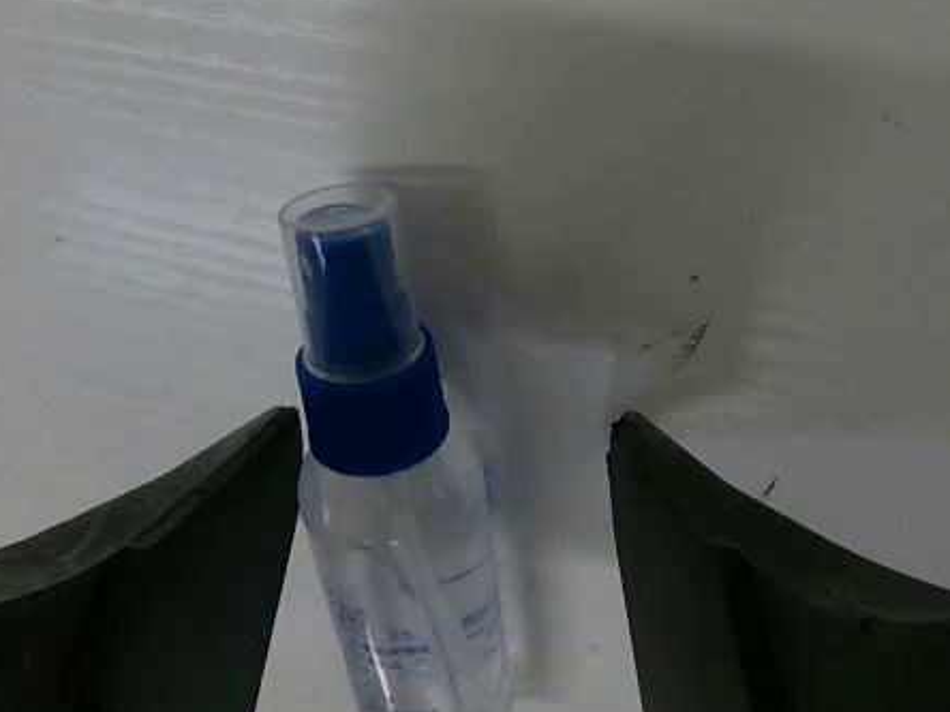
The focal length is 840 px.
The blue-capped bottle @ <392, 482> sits 1 inch from the gripper's fingertips.
